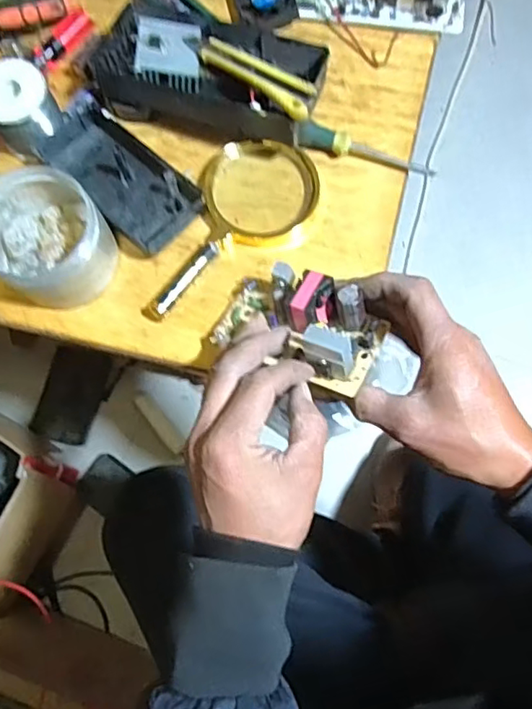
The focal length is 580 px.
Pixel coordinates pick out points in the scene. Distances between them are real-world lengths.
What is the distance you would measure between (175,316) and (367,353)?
150 mm

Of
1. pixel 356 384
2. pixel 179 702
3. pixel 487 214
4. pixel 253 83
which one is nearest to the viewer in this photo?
pixel 179 702

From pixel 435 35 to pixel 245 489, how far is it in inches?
16.38

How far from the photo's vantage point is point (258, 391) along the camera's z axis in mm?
344

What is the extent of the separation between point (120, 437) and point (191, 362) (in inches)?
22.97

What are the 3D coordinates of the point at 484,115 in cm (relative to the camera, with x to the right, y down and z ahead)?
(41.0, -44.7, 107.9)

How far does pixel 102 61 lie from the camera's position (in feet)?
1.51

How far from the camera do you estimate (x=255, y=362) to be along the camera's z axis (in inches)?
14.46

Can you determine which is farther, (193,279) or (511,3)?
(511,3)

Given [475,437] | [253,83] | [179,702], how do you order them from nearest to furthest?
[179,702] < [475,437] < [253,83]

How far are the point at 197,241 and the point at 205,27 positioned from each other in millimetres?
171

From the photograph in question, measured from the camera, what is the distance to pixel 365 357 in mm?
391

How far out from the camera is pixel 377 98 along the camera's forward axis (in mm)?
484

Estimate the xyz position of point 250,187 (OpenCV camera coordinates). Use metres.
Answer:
(-0.012, -0.133, 0.466)

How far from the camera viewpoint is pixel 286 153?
18.39 inches

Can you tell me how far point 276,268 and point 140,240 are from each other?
117 mm

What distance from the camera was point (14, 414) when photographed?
94.0cm

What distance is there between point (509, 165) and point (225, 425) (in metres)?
0.96

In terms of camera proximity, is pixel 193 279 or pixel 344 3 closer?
pixel 193 279

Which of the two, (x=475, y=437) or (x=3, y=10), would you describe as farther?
(x=3, y=10)

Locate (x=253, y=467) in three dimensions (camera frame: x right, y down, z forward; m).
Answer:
(-0.007, 0.065, 0.329)

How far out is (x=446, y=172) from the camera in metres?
1.06

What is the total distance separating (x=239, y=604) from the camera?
1.046ft
